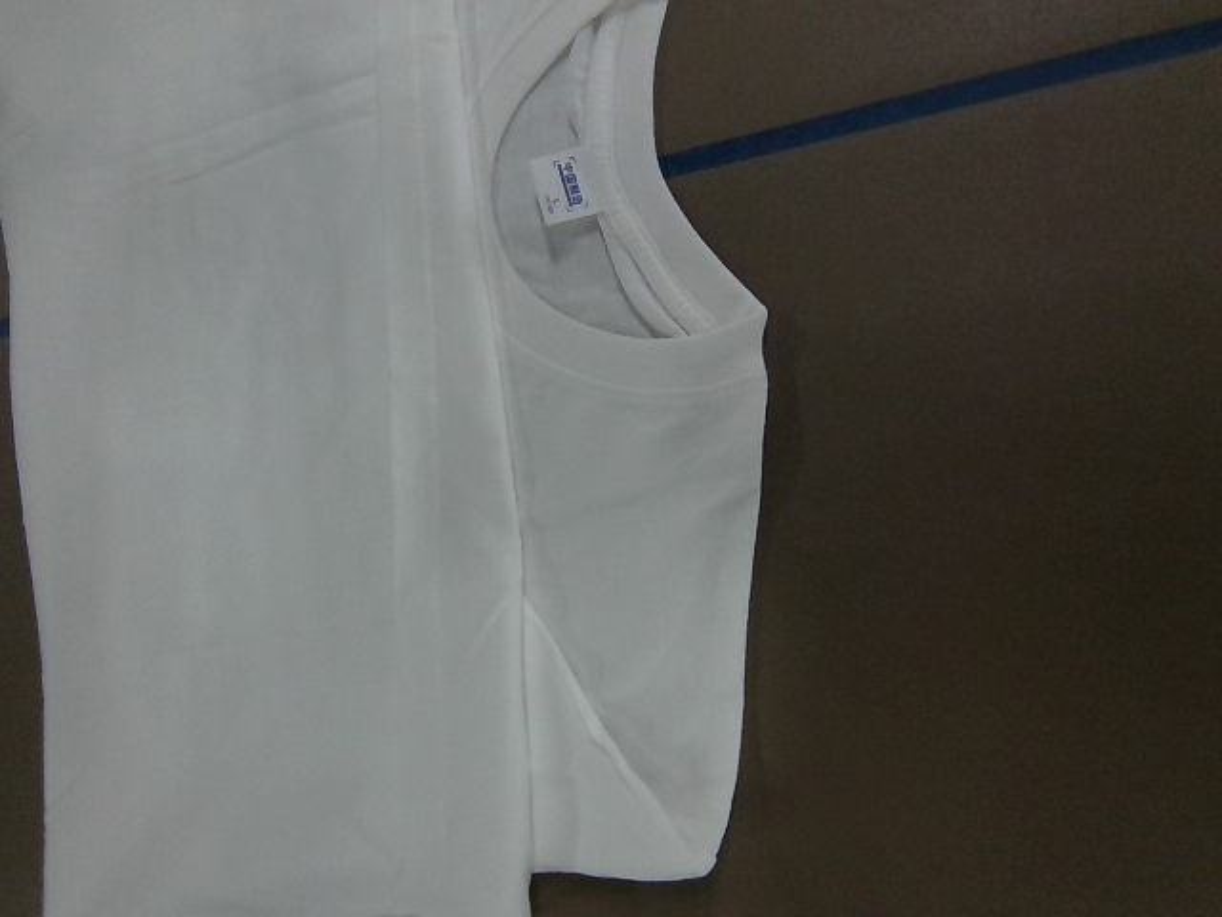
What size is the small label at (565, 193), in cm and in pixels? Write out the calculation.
Real span ≈ 2.9 cm
Edges: (555, 155), (573, 218)
Span in pixels = √((573 - 555)² + (218 - 155)²) = 66 px
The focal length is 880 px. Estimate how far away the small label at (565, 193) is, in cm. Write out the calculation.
Depth = focal length · real span / span in pixels = 880 · 2.9 / 66 = 38.7 cm
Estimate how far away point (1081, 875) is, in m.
0.283
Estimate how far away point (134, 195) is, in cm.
44.0
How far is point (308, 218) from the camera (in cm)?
40.6
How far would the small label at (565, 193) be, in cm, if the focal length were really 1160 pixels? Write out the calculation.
Depth = focal length · real span / span in pixels = 1160 · 2.9 / 66 = 51.0 cm
